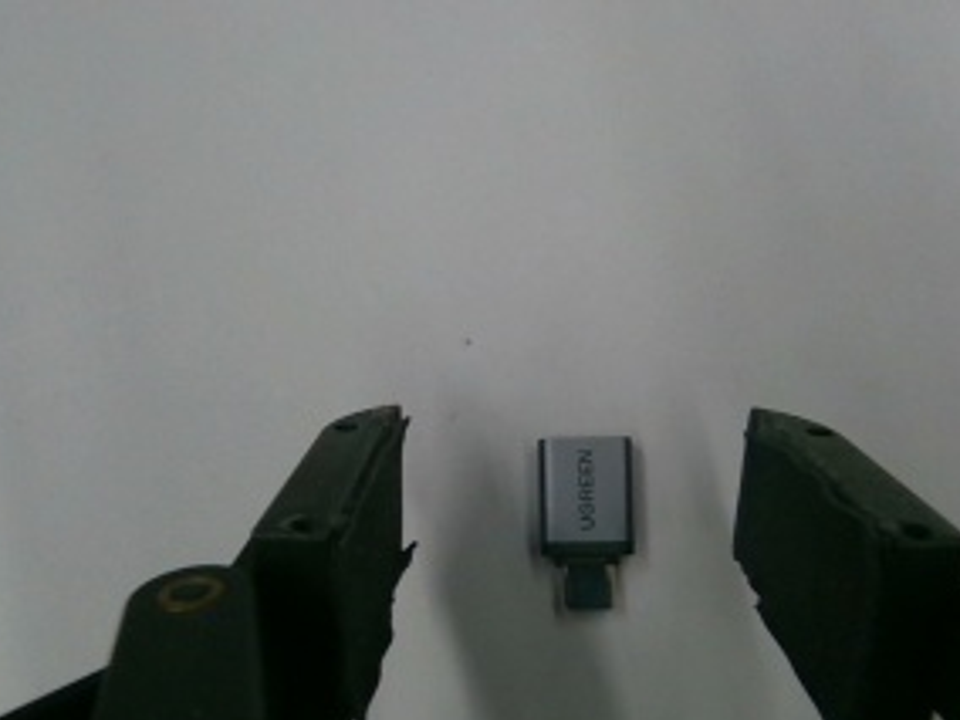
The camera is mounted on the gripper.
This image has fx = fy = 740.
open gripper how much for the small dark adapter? Around 1.3 centimeters, I'd say.
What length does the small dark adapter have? Best guess, 2.6 centimeters.
